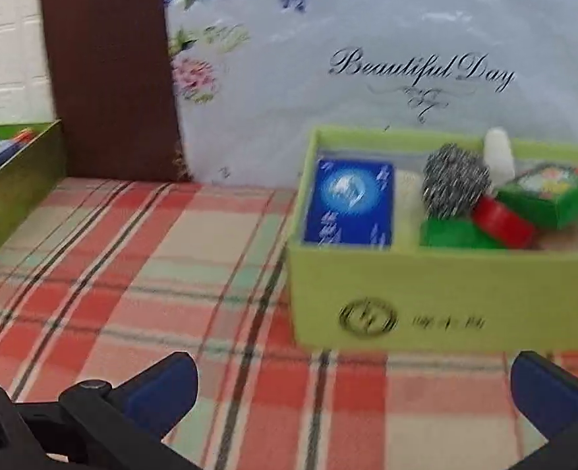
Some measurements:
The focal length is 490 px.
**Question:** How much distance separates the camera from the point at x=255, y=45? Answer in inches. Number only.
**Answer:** 16.9

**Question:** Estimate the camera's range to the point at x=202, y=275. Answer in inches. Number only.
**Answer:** 15.1

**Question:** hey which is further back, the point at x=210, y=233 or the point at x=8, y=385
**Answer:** point at x=210, y=233

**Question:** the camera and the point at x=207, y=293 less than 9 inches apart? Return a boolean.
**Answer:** false

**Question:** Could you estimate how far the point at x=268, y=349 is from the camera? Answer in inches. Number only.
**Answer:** 12.5

